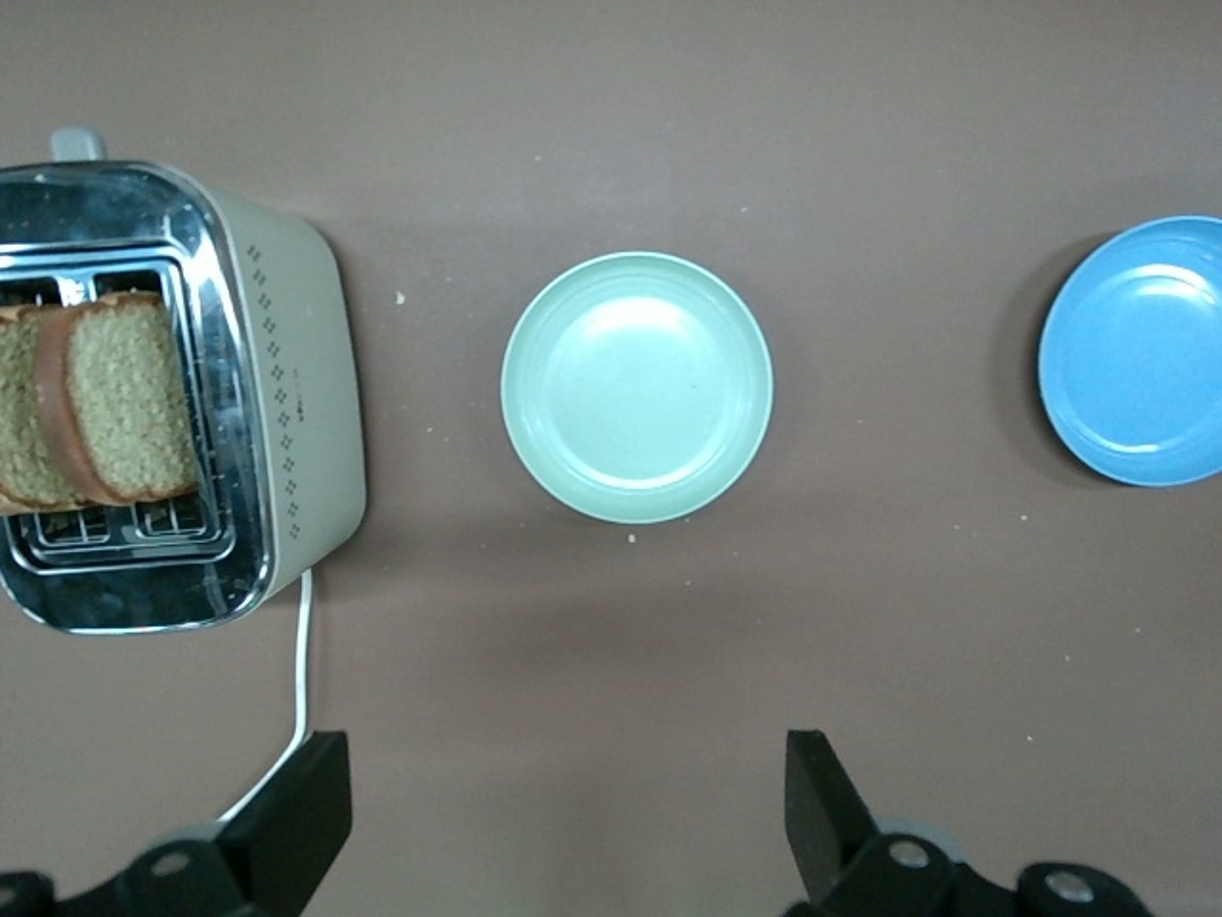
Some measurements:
the toaster vs the blue plate located at x=1131, y=348 closest:
The toaster.
the bread located at x=31, y=486 camera distance:
37.4 cm.
approx. length of the slice located at x=107, y=377:
9.8 cm.
camera-to-slice located at x=107, y=377 distance:
36.0 cm.
